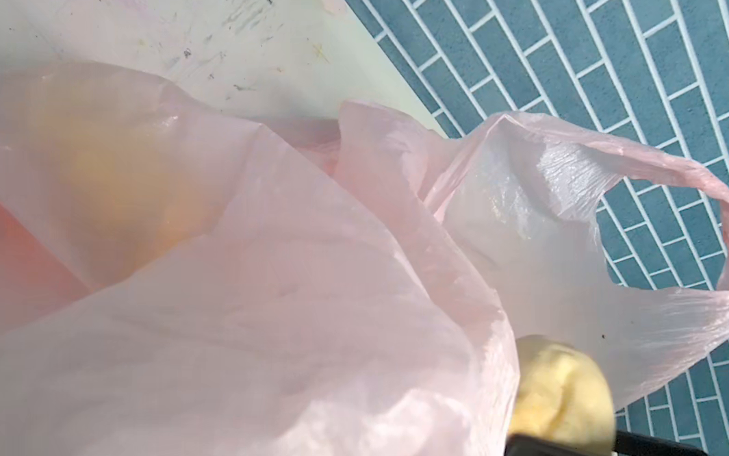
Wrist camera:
which is deeper the point at column 118, row 33 or the point at column 493, row 12
1. the point at column 118, row 33 2. the point at column 493, row 12
2
Say the depth of the point at column 371, row 6.
1. 34.6 inches 2. 17.6 inches 3. 12.5 inches 4. 24.6 inches
4
Depth estimate for the point at column 424, row 72, please.
1. 26.2 inches 2. 52.0 inches 3. 205.6 inches 4. 103.4 inches
1
Depth estimate for the point at column 725, row 378, please.
1. 30.6 inches 2. 17.6 inches
1
Need depth of the point at column 688, row 34 from the camera.
1. 36.2 inches 2. 60.7 inches 3. 21.6 inches 4. 101.9 inches
3
Judging from the image, how far is the point at column 424, row 72 from the point at column 118, row 33?
1. 16.2 inches 2. 9.3 inches
1
